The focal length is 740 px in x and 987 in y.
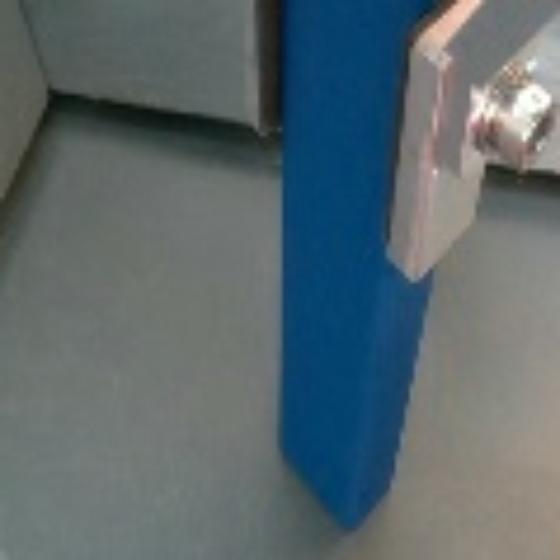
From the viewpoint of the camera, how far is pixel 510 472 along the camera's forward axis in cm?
23.1

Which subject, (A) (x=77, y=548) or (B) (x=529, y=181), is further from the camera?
(B) (x=529, y=181)

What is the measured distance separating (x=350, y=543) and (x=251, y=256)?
9.2 centimetres

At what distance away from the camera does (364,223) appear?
0.509 feet

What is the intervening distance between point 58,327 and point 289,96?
0.461ft

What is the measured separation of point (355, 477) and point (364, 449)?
10 millimetres

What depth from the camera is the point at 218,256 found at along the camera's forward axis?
10.90 inches

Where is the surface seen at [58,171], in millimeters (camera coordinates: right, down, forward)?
(-89, -33, 301)

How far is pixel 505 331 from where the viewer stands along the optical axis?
0.26 metres

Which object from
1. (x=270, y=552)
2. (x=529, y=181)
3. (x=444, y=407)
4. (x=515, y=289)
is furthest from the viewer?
(x=529, y=181)

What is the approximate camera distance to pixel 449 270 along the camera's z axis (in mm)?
272

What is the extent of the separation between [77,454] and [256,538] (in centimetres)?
6.2

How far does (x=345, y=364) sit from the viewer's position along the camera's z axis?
0.593ft

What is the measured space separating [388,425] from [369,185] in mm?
68

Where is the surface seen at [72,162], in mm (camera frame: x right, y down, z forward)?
(-84, -36, 303)

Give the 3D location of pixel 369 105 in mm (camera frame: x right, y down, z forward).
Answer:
(17, -25, 141)

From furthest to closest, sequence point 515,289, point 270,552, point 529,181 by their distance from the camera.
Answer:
point 529,181 > point 515,289 > point 270,552

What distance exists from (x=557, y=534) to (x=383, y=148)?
12.7 centimetres

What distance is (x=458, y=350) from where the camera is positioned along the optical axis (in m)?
0.25

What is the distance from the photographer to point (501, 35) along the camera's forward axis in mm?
118

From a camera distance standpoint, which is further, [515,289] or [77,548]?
[515,289]

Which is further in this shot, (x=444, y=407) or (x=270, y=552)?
(x=444, y=407)

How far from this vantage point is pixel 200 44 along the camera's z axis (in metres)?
0.30
